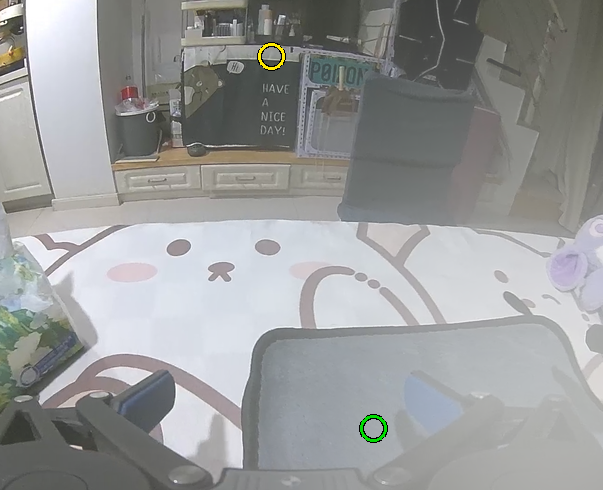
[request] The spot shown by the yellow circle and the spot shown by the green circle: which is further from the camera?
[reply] The spot shown by the yellow circle is the more distant one.
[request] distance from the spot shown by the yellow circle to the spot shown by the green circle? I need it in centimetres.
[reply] That's roughly 177cm.
